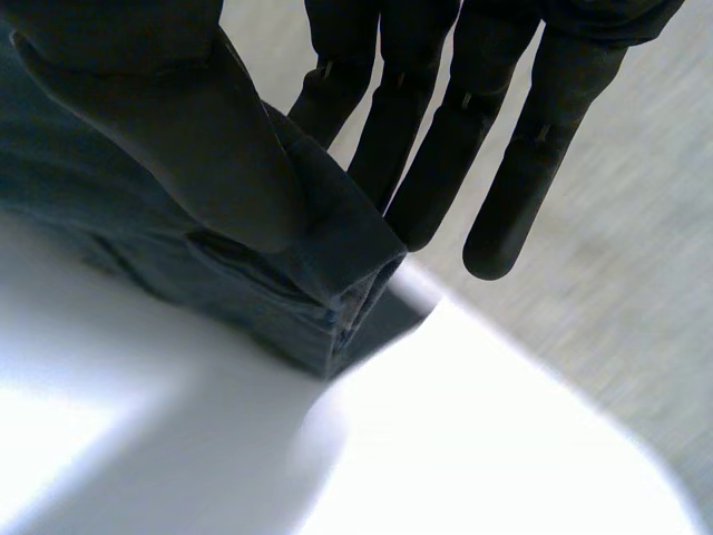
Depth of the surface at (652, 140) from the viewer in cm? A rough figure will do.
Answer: 49
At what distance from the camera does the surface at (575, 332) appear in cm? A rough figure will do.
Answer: 57
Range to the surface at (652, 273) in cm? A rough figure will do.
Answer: 52
